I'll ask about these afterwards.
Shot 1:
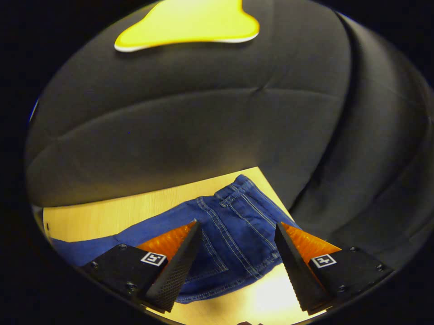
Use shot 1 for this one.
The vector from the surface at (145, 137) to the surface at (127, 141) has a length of 35 mm.
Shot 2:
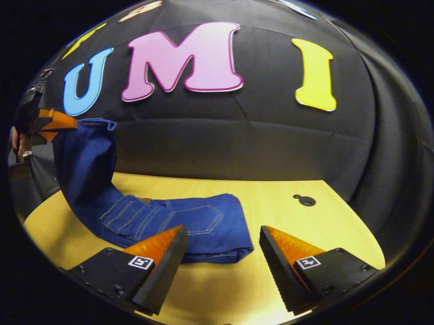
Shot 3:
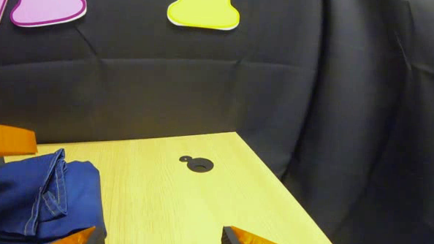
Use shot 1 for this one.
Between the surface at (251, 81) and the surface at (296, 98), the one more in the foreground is the surface at (251, 81).
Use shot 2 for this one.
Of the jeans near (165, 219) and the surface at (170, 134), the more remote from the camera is the surface at (170, 134).
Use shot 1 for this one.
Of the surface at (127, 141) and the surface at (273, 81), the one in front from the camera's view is the surface at (273, 81).
